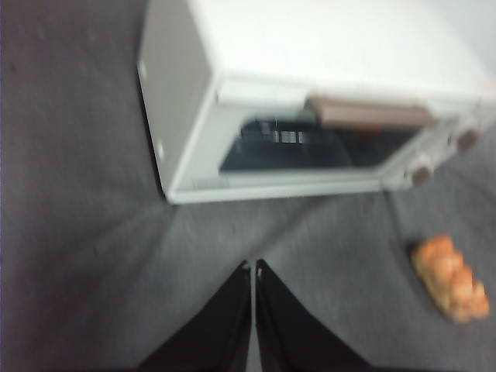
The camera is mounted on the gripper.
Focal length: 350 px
the bread offset from gripper (L/R): Right 9 inches
the oven side relative to gripper (left/right): Right
